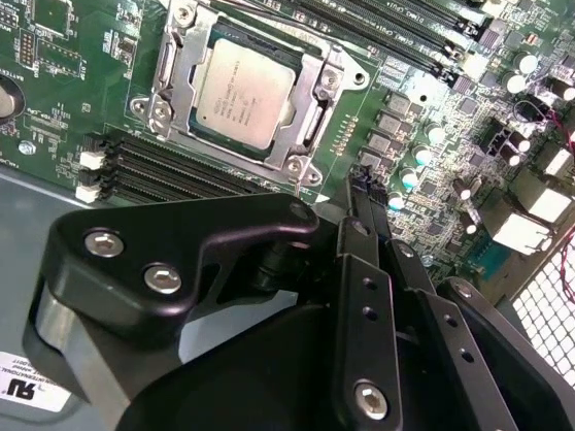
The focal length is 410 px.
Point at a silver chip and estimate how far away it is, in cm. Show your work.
Position in the image: (244, 88)
Endpoints: (225, 135), (262, 55)
Span in the image = √((262 − 225)² + (135 − 55)²) = 88 px
Real span ≈ 4.2 cm
Depth = focal length × real span ÷ span in the image = 410 × 4.2 ÷ 88 = 19.6 cm
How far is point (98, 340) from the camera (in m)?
0.066
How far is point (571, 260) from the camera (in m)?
0.183
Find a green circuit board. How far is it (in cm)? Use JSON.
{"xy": [62, 76], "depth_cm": 19.6}
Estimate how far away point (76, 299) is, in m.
0.067
